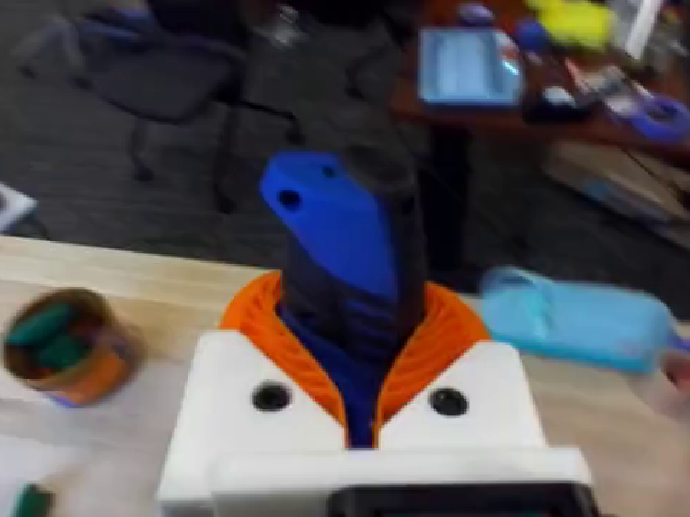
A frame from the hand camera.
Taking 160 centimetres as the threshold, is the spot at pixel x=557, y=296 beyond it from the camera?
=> No.
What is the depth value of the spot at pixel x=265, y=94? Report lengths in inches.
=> Roughly 114 inches from the viewpoint.
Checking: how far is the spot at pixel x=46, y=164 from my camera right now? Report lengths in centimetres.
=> Its depth is about 268 centimetres.
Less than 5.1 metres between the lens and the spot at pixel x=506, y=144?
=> Yes.
